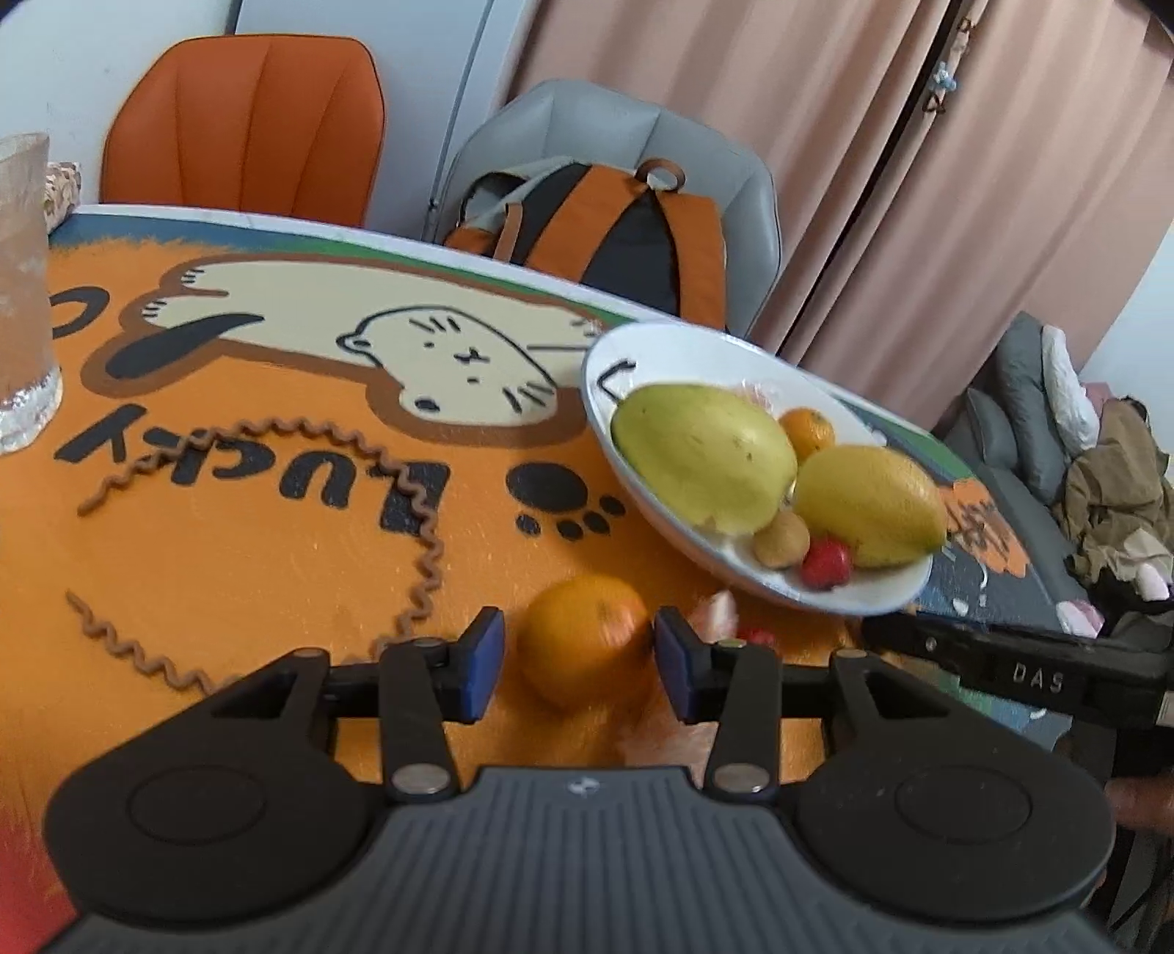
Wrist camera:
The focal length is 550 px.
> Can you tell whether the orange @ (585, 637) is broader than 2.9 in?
no
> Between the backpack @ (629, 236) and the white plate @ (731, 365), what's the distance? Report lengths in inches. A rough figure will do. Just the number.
15
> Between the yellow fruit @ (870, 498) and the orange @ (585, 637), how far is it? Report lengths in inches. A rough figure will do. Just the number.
6
